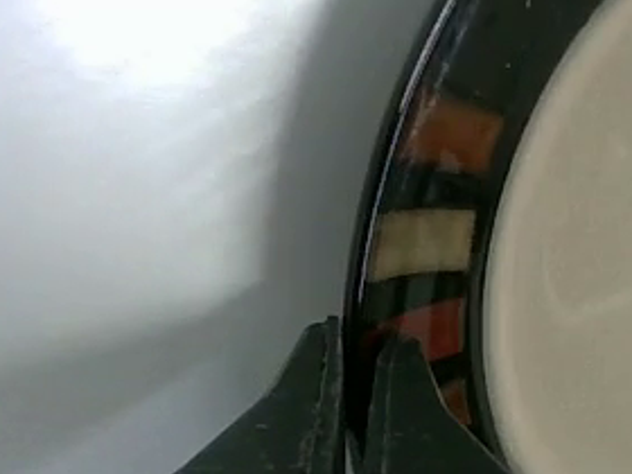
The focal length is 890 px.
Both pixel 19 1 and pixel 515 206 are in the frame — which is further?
pixel 515 206

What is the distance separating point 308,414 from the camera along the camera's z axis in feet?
0.348

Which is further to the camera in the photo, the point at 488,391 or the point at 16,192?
the point at 488,391

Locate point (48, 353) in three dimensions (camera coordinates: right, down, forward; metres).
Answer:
(-0.042, 0.018, 0.145)

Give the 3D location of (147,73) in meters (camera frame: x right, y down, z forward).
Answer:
(-0.025, -0.025, 0.139)

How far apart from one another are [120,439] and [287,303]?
36 mm

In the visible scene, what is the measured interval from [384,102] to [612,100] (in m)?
0.046

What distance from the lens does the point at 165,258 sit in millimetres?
148

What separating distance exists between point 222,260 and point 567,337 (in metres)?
0.073

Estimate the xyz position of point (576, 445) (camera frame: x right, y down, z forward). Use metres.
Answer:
(0.056, 0.045, 0.184)

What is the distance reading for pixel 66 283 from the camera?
0.469 feet

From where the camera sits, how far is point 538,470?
0.181m

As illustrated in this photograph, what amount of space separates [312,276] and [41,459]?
0.176ft

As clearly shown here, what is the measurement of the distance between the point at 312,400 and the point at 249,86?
5.8 cm

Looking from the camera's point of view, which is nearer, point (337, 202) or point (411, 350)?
point (411, 350)

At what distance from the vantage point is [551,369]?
17.6cm

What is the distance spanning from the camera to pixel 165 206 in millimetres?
146

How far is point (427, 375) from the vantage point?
0.400ft

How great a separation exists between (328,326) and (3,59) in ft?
0.214

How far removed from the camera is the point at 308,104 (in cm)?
15.0

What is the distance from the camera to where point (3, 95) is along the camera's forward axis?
133 millimetres
